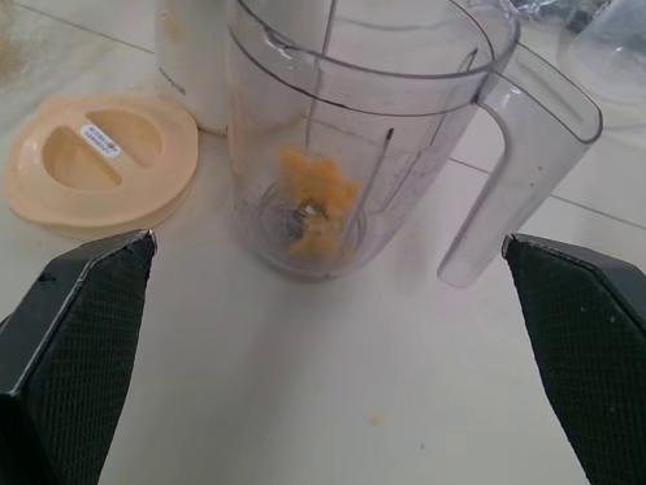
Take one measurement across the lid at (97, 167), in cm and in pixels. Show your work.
Real size ~ 12.3 cm
Opposite edges: (7, 167), (195, 167)
Size in pixels = 195 - 7 = 188 px
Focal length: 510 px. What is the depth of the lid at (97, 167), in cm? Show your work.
Depth = focal length * real size / size in pixels = 510 * 12.3 / 188 = 33.4 cm
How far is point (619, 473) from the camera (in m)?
0.066
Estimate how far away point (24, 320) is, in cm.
6.3
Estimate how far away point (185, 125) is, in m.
0.385
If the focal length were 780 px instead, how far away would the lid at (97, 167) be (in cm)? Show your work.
Depth = focal length * real size / size in pixels = 780 * 12.3 / 188 = 51.0 cm
